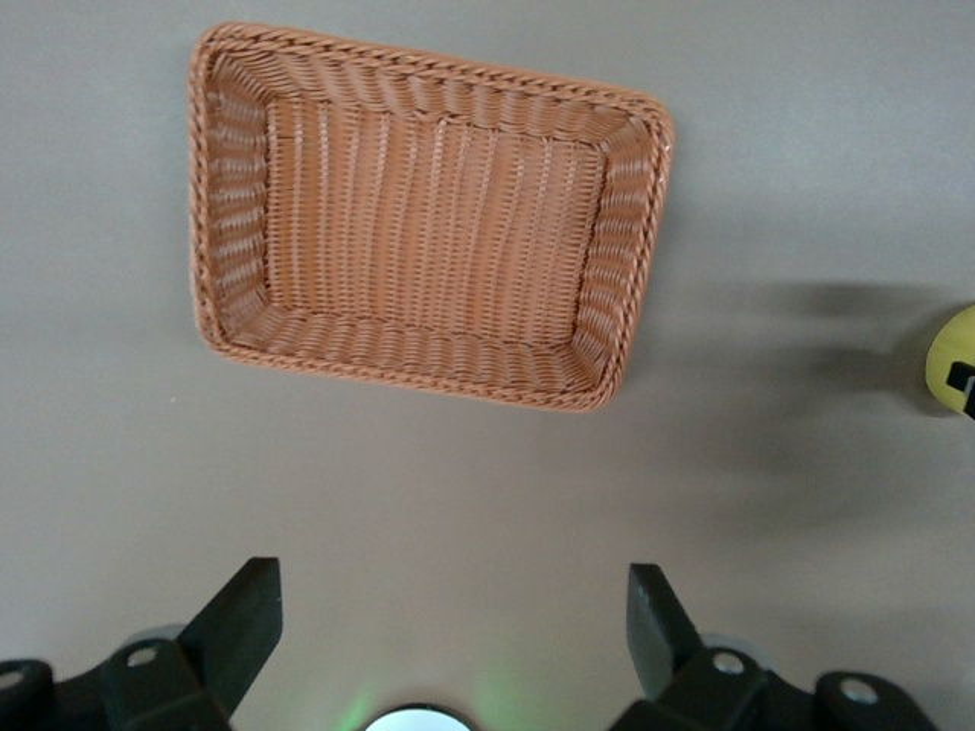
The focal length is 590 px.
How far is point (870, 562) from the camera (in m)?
0.617
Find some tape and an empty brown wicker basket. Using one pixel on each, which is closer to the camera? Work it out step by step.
Tape: pixel (952, 358), depth ≈ 51.5 cm
Empty brown wicker basket: pixel (427, 69), depth ≈ 40.7 cm
Comparison: 40.7 < 51.5
Closer: empty brown wicker basket
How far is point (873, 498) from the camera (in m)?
0.592
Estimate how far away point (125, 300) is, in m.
0.522
